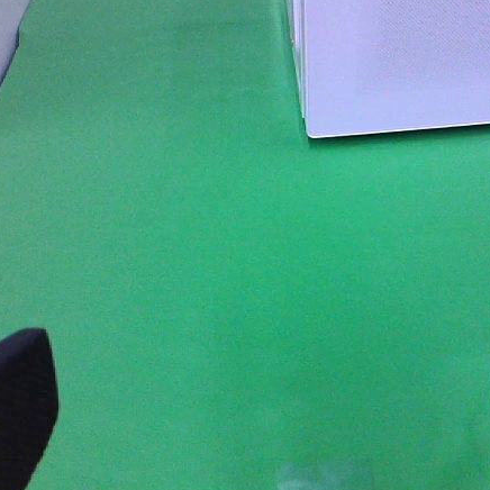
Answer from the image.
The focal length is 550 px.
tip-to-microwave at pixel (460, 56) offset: Right by 166mm, then up by 34mm, then forward by 408mm
